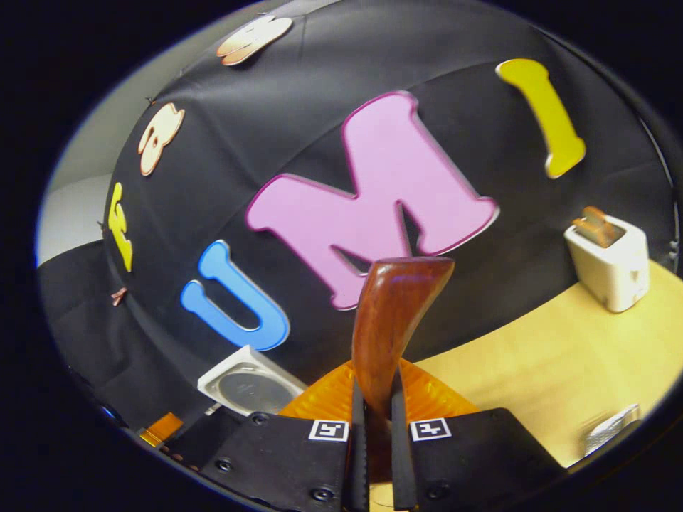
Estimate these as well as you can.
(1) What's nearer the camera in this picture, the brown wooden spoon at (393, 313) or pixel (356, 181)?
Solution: The brown wooden spoon at (393, 313)
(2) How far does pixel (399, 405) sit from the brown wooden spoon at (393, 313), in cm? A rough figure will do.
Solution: About 5 centimeters
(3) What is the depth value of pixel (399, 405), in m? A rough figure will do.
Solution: About 0.08 meters
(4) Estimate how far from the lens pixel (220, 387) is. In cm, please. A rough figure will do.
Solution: About 35 centimeters
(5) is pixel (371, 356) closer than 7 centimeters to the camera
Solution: No
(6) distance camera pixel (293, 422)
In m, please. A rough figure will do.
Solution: About 0.07 meters
